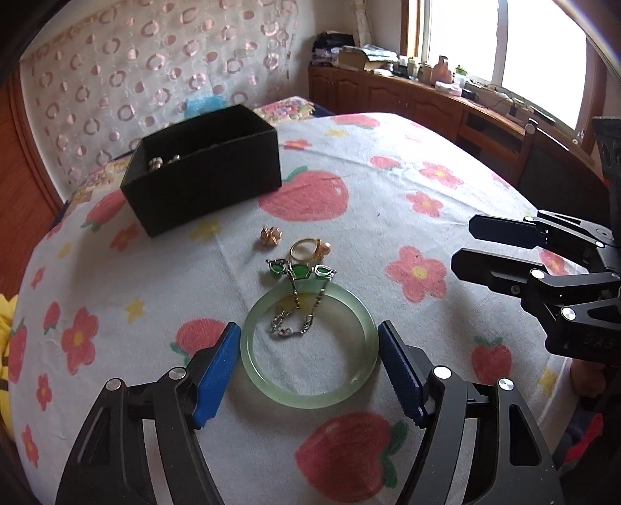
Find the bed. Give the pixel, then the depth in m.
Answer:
(388, 187), 0.207 m

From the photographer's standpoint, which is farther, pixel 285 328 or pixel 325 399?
pixel 285 328

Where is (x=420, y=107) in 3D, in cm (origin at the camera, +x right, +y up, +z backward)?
(63.3, 89.5, -104.2)

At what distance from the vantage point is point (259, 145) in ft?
0.533

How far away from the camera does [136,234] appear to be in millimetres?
176

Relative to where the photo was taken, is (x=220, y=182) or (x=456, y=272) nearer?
(x=456, y=272)

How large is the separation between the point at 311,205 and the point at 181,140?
0.591 ft

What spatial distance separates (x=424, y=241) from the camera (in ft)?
0.538

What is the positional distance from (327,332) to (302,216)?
0.094 meters

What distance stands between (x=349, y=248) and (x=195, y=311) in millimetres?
108

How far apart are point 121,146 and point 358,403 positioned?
221.8 centimetres

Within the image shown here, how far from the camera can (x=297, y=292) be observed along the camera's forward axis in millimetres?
136

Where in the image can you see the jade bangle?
(309,346)

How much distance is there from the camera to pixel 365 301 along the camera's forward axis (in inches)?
5.33

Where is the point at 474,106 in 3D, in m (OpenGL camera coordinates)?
(0.826, 0.793, -0.790)

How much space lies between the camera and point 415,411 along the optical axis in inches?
2.47

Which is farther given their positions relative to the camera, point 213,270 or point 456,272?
point 213,270

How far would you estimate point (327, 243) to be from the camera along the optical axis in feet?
0.498

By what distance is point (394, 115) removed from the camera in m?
0.359
